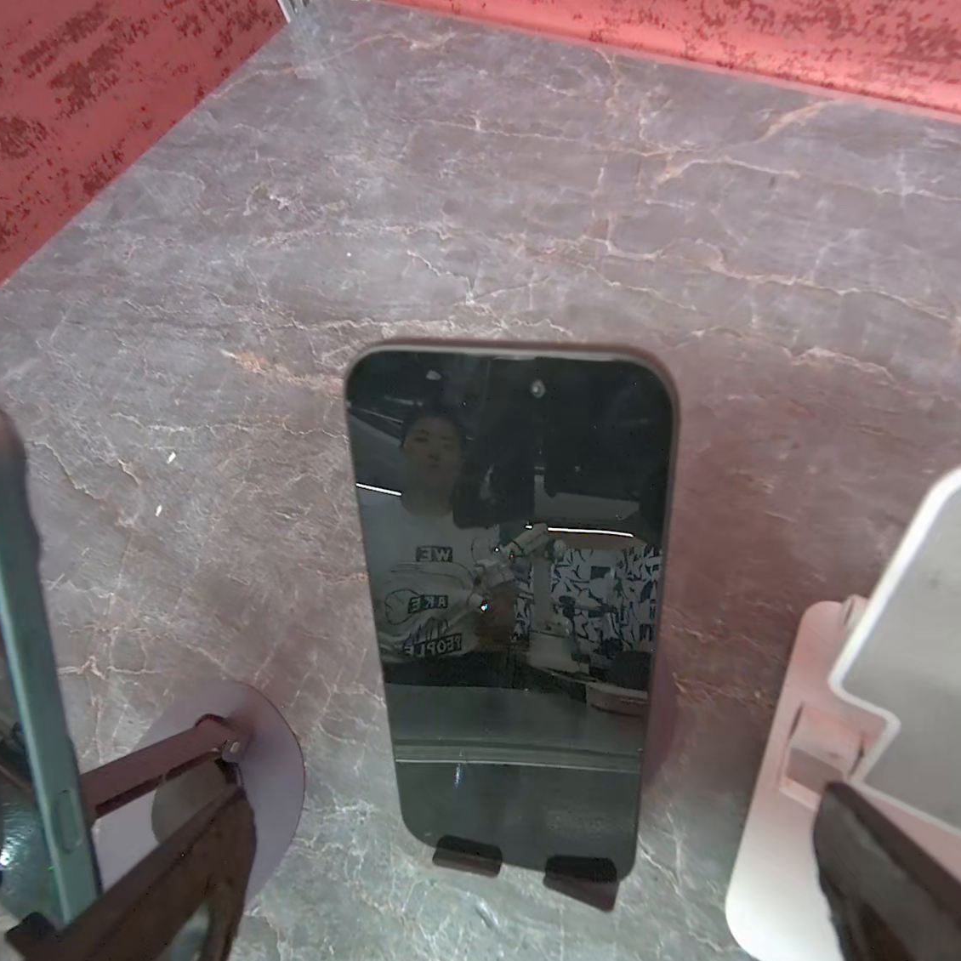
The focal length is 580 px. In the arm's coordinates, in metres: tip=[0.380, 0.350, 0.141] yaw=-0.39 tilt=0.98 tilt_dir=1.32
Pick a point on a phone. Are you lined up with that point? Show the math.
Phone: pixel (514, 448)
Spot straight below the gripper: (575, 826)
Error right in the picture ≈ 0.000 m
Error up in the picture ≈ 0.065 m
Picture right, in the arm's axes = (cos(yaw), sin(yaw)) = (cos(-0.39), sin(-0.39)) = (0.925, -0.380)
Picture up, in the arm's axes = (-sin(yaw), cos(yaw)) = (0.380, 0.925)
Move = error right × picture right + error up × picture up = 0.000 × (0.925, -0.380) + 0.065 × (0.380, 0.925) = (0.025, 0.060) m
New position = tip + move = (0.380, 0.350) + (0.025, 0.060) = (0.405, 0.410) m
Distance to move = √(0.025² + 0.060²) = 0.065 m
Lined up (within 0.02 m)? 0.065 ≥ 0.02, so no
